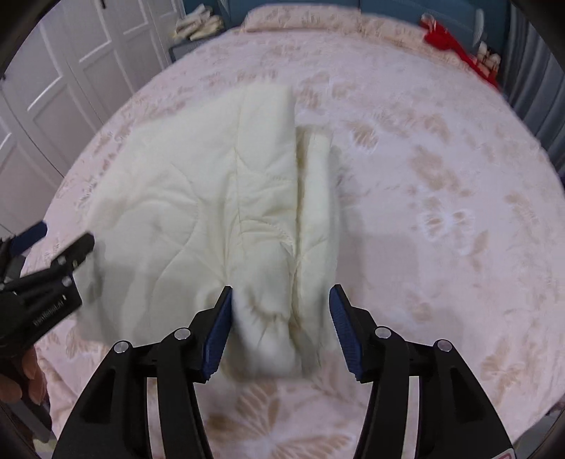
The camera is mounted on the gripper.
distance from camera to pixel <410, 112> (centimetres)?
35.6

Which one is less deep in the scene, pixel <346, 331> or pixel <268, 247>?
pixel <346, 331>

closest to cam between pixel <339, 160> and pixel <384, 263>?
pixel <384, 263>

